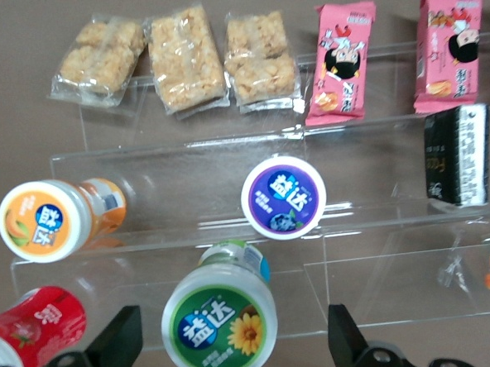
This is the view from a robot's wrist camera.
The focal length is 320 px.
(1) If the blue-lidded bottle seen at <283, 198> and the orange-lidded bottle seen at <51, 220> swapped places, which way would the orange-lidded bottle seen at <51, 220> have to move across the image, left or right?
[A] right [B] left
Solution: [A]
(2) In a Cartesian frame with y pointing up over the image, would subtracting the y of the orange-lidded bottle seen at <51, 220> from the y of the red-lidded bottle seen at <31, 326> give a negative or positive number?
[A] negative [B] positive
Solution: [A]
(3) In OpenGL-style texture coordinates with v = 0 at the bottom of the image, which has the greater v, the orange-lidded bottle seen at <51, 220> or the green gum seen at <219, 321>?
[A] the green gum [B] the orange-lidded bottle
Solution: [B]
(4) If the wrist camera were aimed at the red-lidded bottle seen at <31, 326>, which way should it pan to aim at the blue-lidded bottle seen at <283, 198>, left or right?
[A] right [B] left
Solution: [A]
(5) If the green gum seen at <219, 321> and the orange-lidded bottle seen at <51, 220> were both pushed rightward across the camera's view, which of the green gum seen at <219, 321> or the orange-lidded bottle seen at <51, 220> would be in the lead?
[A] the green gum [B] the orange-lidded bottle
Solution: [A]
